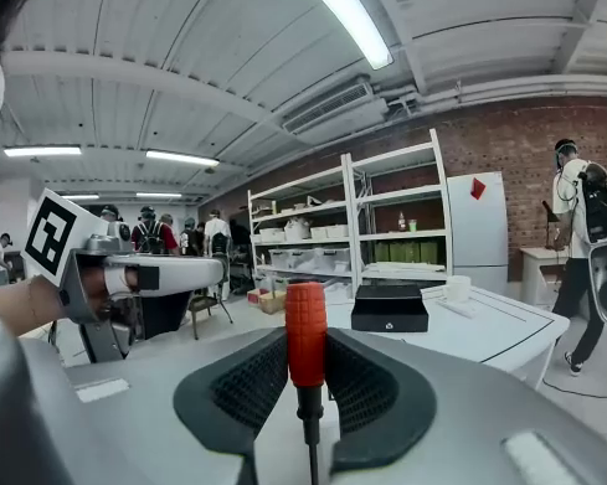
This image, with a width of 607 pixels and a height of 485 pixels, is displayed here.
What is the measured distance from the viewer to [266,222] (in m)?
3.848

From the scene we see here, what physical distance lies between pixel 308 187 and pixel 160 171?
12.782 feet

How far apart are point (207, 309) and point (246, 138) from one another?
3.141 m

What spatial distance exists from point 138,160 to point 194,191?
2246 millimetres

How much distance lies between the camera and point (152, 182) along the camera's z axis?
4515mm

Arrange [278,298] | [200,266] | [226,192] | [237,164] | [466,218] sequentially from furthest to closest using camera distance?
[226,192]
[237,164]
[278,298]
[466,218]
[200,266]

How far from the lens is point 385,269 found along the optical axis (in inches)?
80.35

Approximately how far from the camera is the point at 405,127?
7.272ft

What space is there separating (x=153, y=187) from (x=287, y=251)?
4.878m

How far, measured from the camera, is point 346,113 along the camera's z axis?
83.76 inches

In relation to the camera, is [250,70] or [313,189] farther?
[313,189]

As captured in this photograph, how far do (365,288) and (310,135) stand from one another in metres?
2.695

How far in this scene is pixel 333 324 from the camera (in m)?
0.654

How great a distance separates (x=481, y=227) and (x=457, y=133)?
138.8 centimetres

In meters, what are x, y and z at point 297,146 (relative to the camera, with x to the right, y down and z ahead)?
(-0.131, -1.950, 3.542)

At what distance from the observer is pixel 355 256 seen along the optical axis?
2203 millimetres

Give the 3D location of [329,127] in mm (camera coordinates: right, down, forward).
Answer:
(382, -1697, 2455)

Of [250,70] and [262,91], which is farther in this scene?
[262,91]

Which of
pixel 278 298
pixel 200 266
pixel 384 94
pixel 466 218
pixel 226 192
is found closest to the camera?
pixel 200 266

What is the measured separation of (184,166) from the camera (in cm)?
393.8

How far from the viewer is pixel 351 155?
111.05 inches

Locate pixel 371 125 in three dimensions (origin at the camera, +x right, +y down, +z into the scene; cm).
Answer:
(102.4, -174.4, 241.5)

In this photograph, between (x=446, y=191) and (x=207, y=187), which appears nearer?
(x=446, y=191)
